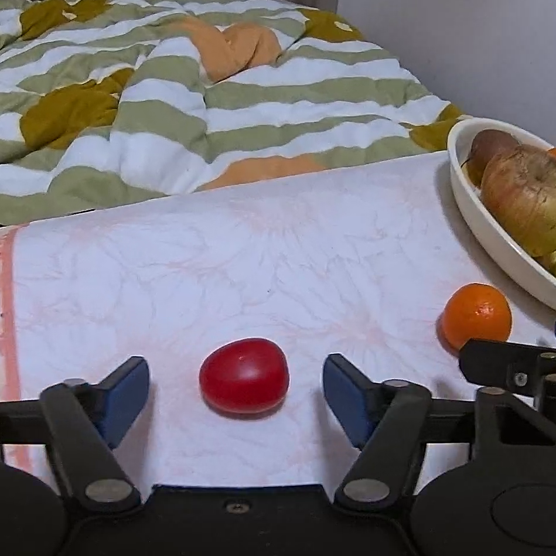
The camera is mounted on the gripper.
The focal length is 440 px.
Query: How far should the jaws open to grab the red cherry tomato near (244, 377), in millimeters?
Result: 34mm.
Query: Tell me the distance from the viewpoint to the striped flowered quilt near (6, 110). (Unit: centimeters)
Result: 55.3cm.
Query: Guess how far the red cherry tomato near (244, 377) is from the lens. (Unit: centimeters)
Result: 16.0cm.
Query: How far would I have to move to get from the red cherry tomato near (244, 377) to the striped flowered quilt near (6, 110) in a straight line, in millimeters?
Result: 590mm.
